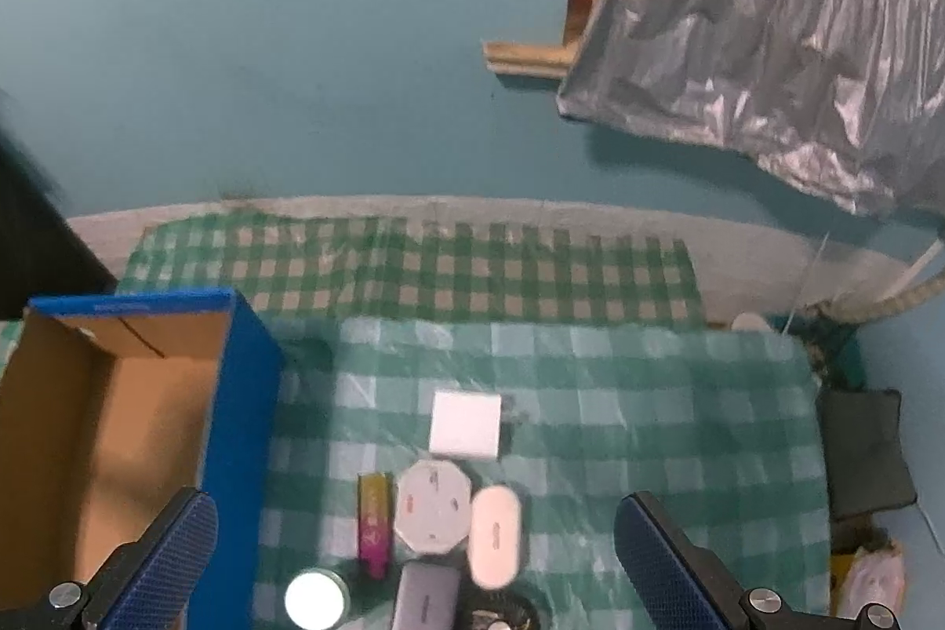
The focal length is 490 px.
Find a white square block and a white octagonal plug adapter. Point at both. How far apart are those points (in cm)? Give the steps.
White square block: pixel (467, 426), depth ≈ 35.0 cm
White octagonal plug adapter: pixel (433, 510), depth ≈ 33.2 cm
Difference across the image ≈ 6.3 cm
Depth difference = 35.0 − 33.2 = 1.8 cm
Distance = √(difference across the image² + depth difference²) = √(6.3² + 1.8²) = 6.6 cm
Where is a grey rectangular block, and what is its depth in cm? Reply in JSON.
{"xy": [426, 612], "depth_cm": 28.6}
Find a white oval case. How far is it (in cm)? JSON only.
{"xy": [496, 536], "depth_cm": 31.6}
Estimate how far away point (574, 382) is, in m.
0.384
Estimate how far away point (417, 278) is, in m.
0.828
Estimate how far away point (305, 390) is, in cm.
40.0
